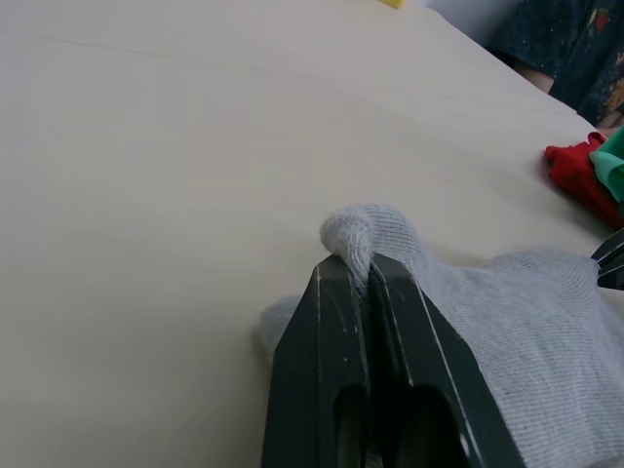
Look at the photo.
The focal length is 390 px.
Question: Which one is closer up, the spot at (605, 329) or the spot at (548, 331)?
Answer: the spot at (548, 331)

Question: Find the real distance, not the image one, between the spot at (476, 285) and the spot at (508, 403). A rough figure will do.
Answer: 0.05 metres

Question: Is the spot at (460, 341) out past 0.13 metres from the camera? (Y/N)
Answer: N

